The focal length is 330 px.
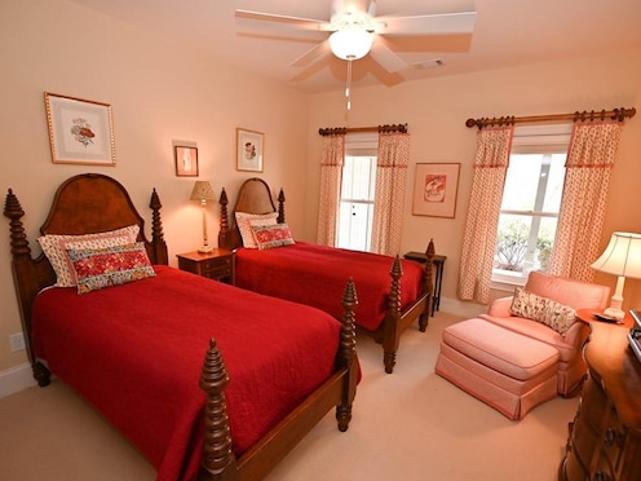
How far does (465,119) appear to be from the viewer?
12.1 ft

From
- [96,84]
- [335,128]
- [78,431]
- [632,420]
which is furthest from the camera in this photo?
[335,128]

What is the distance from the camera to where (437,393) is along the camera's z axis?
2.40 meters

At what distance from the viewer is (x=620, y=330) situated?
1832 mm

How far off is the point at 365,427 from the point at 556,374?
58.2 inches

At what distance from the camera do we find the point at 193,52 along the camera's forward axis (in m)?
3.26

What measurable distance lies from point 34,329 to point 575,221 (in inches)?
182

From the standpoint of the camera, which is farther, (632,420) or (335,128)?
(335,128)

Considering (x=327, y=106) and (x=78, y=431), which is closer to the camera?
(x=78, y=431)

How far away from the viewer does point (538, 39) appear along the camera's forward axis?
273 cm

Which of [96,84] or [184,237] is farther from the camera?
[184,237]

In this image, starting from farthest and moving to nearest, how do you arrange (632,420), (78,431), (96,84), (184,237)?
(184,237) → (96,84) → (78,431) → (632,420)

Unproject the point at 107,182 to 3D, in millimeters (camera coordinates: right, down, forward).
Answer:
(-1780, -475, 2757)

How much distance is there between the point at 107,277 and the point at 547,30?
3.80m

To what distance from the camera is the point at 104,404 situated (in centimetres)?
162

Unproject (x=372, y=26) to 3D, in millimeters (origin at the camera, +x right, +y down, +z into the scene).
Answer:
(305, -1238, 1942)

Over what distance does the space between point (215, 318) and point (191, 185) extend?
6.69ft

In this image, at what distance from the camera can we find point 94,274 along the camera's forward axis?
2.31 metres

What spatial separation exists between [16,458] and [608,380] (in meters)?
2.91

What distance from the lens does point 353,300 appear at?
1871 millimetres

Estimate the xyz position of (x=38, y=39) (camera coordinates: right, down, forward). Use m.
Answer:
(-1.94, -1.37, 2.30)

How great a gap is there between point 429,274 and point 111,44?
343cm

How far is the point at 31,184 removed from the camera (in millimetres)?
2351
